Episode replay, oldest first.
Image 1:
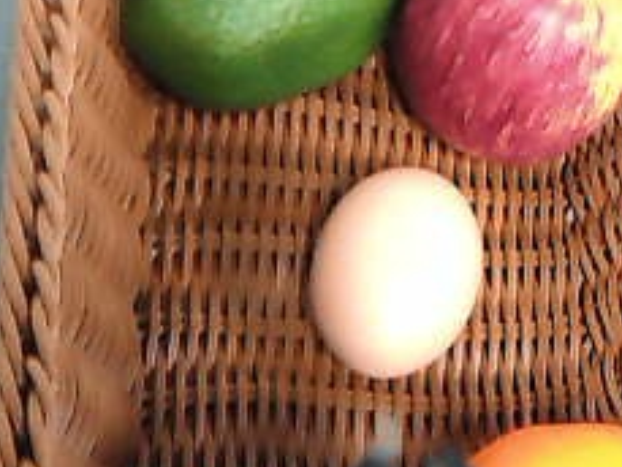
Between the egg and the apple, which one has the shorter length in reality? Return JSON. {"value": "egg"}
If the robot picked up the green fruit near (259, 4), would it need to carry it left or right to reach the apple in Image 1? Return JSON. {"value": "right"}
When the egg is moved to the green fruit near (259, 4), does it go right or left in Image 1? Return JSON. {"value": "left"}
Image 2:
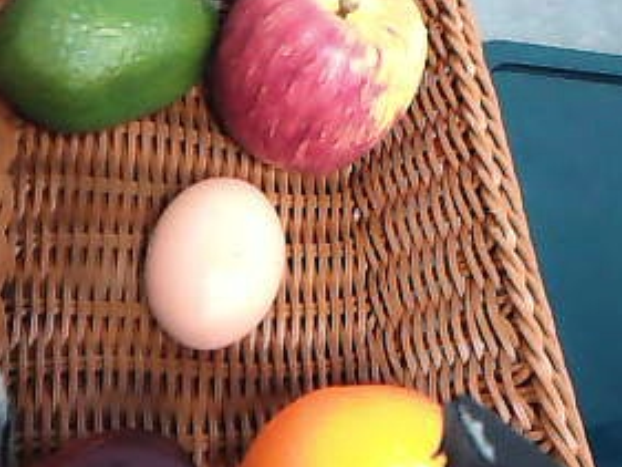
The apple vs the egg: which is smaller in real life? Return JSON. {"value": "egg"}
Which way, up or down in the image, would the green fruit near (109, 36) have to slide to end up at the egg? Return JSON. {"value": "down"}
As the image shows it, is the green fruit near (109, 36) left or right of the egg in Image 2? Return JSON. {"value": "left"}
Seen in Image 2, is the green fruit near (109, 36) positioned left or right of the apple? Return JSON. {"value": "left"}
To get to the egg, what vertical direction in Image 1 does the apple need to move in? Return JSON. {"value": "down"}
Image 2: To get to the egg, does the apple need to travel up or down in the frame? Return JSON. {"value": "down"}
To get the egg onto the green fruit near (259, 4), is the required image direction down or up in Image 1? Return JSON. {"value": "up"}
